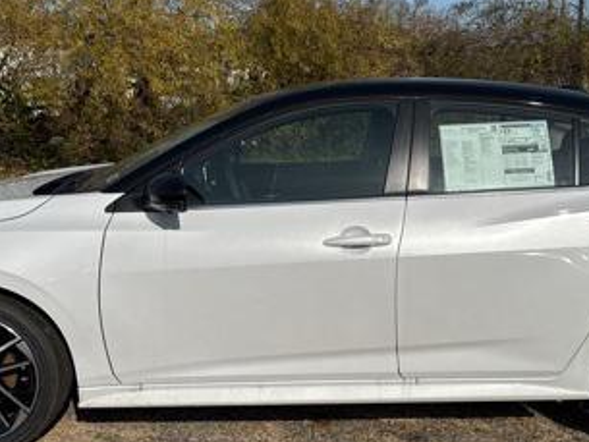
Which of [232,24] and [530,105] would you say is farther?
[232,24]

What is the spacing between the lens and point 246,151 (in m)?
3.87

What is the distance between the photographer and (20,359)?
3.81m

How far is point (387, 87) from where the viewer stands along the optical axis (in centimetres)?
385

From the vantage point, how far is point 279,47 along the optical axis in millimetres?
13737

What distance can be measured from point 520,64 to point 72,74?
33.0ft

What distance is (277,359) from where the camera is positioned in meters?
3.71

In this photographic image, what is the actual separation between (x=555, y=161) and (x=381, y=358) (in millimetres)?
1076

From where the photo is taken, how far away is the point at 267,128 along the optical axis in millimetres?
3860

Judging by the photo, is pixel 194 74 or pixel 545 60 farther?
pixel 545 60

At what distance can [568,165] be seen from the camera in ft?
12.2

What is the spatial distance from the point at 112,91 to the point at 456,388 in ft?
33.3

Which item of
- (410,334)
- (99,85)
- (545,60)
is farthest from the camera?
(545,60)

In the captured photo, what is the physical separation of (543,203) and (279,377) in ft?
4.19

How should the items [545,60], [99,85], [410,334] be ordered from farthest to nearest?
[545,60] > [99,85] > [410,334]

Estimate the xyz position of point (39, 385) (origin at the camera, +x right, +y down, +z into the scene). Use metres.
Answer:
(-1.03, 0.67, 3.77)

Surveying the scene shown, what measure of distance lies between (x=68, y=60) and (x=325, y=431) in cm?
1021

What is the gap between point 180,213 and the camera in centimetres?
369

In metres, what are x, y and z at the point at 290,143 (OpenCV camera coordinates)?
(-0.01, -0.33, 3.96)

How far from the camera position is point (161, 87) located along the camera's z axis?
13.0 metres

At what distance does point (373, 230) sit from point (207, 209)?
0.67m

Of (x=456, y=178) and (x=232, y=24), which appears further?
(x=232, y=24)

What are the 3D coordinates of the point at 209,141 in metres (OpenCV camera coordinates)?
(-0.35, -0.33, 3.81)
